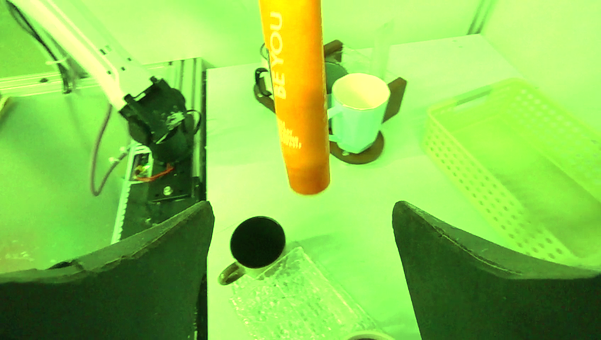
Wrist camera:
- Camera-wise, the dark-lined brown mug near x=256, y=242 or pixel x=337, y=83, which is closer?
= dark-lined brown mug near x=256, y=242
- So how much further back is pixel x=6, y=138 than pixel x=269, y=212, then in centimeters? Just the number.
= 12.2
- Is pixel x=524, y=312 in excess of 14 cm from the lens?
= No.
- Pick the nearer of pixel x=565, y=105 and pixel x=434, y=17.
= pixel x=565, y=105
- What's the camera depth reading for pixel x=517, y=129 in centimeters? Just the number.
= 57.0
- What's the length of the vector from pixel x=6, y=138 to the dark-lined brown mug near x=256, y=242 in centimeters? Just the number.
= 59.9
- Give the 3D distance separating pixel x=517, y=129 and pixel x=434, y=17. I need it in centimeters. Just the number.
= 38.5
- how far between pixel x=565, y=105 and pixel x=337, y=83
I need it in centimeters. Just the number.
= 50.9
